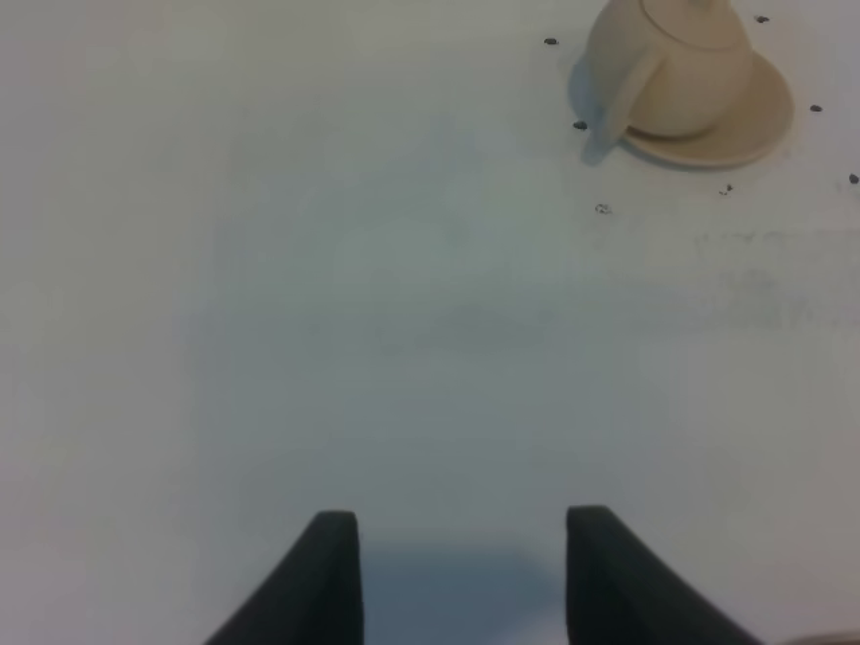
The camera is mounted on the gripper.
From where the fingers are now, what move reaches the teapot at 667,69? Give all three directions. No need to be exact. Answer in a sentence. Along the gripper's own axes, the teapot at 667,69 is offset from the fingertips by 11 centimeters to the right, 3 centimeters up and 33 centimeters forward.
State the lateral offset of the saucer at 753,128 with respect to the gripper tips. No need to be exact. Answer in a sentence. Centering the tool tip on the saucer at 753,128 calls for a sideways translation of 17 centimeters to the right.
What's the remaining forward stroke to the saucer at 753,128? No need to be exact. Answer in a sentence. Looking down the gripper's axis, the fingertips are behind the saucer at 753,128 by 36 centimeters.
